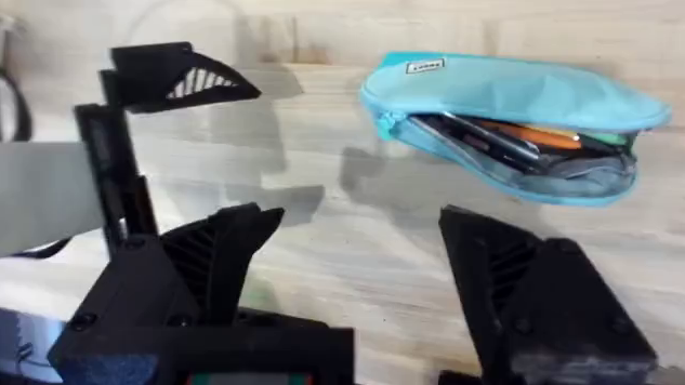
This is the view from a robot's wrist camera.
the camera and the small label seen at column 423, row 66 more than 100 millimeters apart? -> yes
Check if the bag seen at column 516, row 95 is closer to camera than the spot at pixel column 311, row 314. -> yes
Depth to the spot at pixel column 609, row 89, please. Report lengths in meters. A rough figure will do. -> 0.28 meters
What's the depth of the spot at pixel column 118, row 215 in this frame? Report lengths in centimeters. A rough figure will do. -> 26 centimeters
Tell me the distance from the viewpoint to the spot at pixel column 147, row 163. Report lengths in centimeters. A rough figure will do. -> 48 centimeters
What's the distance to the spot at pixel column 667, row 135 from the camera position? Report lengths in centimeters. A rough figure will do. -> 34 centimeters
